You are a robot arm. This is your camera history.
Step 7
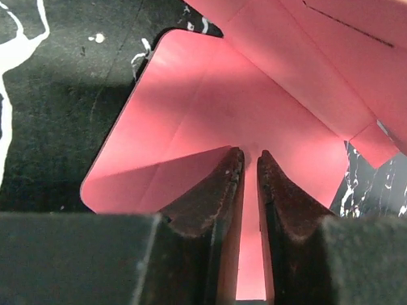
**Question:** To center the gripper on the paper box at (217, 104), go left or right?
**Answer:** Left.

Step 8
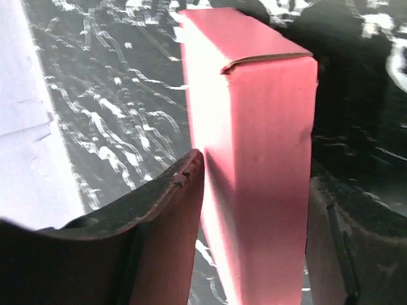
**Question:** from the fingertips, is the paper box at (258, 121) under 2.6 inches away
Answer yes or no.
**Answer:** Yes.

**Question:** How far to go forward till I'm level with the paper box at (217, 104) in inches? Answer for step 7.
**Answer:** 0.3 inches.

